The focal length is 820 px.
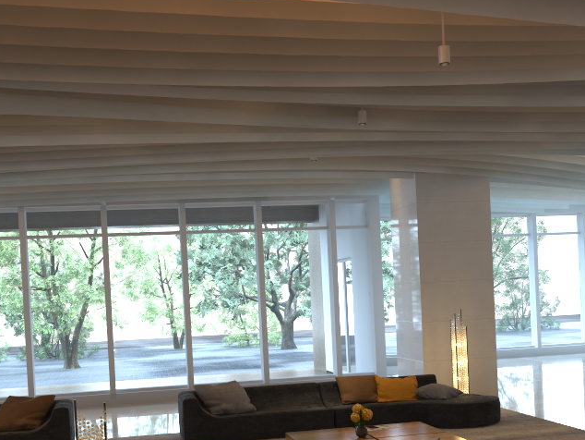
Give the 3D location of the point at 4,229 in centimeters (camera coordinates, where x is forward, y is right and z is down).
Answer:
(1422, -500, 17)

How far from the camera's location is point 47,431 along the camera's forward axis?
9291 mm

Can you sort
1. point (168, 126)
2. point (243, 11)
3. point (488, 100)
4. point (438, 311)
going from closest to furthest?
point (243, 11), point (488, 100), point (168, 126), point (438, 311)

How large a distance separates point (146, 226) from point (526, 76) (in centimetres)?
888

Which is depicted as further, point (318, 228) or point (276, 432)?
point (318, 228)

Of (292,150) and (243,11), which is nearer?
(243,11)

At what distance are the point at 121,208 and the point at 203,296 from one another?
2130 mm

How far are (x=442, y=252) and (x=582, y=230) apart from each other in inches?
355

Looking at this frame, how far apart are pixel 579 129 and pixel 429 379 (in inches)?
149

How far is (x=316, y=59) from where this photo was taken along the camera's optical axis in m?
6.90

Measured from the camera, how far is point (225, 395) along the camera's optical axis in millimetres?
10243

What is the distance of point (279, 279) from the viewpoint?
15.1m

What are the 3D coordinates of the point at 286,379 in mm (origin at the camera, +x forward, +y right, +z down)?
(14894, -111, 2933)

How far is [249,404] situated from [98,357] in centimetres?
496

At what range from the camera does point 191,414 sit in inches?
380

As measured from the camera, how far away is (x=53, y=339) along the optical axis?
559 inches

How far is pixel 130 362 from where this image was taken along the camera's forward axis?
1442 centimetres

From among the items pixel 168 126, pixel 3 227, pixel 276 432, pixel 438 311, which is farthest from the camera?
pixel 3 227

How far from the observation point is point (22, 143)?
888cm

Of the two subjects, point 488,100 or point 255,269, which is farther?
point 255,269

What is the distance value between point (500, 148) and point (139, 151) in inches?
179

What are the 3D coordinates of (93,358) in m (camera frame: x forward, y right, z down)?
(14.29, -3.53, 2.44)

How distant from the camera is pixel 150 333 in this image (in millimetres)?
14547
